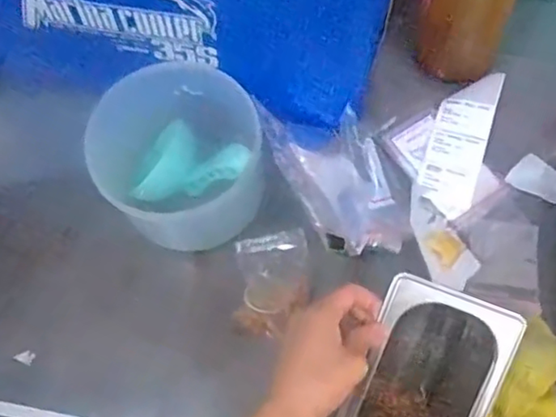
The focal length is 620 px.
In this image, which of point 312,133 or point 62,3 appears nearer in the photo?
point 62,3

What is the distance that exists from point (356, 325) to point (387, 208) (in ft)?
0.64

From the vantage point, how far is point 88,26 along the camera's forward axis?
58.4 centimetres

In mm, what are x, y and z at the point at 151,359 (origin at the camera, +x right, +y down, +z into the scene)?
(-135, 164, 687)

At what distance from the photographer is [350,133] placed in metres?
0.65

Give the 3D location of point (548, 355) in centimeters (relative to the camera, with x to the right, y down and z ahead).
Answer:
(25.7, 14.0, 58.0)

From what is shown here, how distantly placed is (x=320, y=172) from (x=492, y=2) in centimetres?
23.5

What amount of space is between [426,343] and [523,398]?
0.10 metres

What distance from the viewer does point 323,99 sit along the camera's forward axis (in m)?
0.64

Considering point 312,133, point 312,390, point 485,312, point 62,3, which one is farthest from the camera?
point 312,133

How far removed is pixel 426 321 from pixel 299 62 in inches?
11.16

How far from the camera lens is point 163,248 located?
67.7cm

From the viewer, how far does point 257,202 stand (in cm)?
66.1

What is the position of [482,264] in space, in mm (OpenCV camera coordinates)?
(217, 59, 645)

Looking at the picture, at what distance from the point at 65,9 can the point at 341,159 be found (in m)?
0.30

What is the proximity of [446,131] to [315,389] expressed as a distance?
0.36m

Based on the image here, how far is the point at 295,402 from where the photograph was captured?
1.423 ft

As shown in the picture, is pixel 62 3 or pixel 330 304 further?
pixel 62 3

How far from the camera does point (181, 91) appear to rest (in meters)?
0.64

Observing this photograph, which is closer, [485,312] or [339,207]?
[485,312]

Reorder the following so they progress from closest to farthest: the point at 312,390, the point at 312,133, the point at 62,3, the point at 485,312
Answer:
the point at 312,390 < the point at 485,312 < the point at 62,3 < the point at 312,133

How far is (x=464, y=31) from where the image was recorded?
0.61 meters

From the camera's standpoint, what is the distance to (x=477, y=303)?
49.0cm
